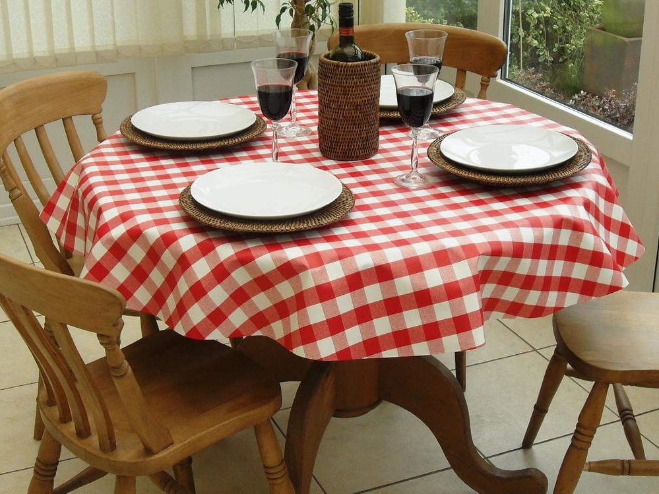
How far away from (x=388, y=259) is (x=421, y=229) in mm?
111

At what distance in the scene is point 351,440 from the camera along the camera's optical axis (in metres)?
2.12

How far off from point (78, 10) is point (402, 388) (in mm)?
1968

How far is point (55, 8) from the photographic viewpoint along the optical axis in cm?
299

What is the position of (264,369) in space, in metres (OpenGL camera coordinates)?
(-0.13, -0.24, -1.59)

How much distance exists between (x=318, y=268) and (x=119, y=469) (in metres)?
0.48

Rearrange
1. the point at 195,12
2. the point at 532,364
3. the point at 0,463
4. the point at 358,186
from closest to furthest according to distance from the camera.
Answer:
1. the point at 358,186
2. the point at 0,463
3. the point at 532,364
4. the point at 195,12

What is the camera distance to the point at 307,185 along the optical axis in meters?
1.48

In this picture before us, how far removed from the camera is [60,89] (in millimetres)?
2004

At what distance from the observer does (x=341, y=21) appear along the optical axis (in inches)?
60.9

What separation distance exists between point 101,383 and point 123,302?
1.60ft

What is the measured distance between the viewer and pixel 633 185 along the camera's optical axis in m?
2.46

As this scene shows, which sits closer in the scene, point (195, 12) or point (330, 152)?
point (330, 152)

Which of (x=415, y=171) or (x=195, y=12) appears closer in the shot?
(x=415, y=171)

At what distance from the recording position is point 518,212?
141cm

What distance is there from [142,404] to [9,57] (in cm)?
207

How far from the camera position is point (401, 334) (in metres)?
1.30

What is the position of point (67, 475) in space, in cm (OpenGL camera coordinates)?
(-63, -55, -198)

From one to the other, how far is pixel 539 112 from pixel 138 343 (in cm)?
175

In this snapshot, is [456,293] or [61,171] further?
[61,171]

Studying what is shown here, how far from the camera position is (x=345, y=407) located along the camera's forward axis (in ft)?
6.22

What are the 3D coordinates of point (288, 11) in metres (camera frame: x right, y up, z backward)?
(-0.17, 0.96, -3.37)

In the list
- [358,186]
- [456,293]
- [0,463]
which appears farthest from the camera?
[0,463]
